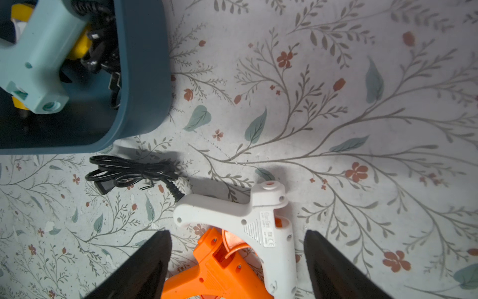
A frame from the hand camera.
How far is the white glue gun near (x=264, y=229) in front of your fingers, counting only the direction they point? About 4 centimeters along the axis.
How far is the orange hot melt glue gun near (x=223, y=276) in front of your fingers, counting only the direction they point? About 3 centimeters along the axis.
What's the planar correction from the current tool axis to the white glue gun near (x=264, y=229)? You'd move 2 centimeters right and 4 centimeters down.
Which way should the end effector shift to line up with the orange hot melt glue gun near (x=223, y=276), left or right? Easy: left.
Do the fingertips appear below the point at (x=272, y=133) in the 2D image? Yes.
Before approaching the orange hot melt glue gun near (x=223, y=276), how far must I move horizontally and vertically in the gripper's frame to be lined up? Move 1 centimeter left and 9 centimeters down.
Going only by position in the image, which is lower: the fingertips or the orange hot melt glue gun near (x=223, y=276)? The orange hot melt glue gun near (x=223, y=276) is lower in the image.
